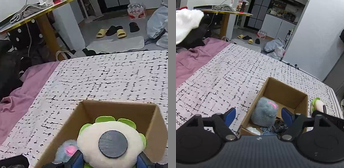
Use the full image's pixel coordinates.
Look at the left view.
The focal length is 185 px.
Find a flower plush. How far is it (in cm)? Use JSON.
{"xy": [111, 145], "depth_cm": 13.7}
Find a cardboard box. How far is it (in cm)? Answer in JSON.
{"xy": [157, 130], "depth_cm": 26.1}
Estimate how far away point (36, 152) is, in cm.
41.4
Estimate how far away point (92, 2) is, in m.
3.026
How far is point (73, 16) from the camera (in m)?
1.840
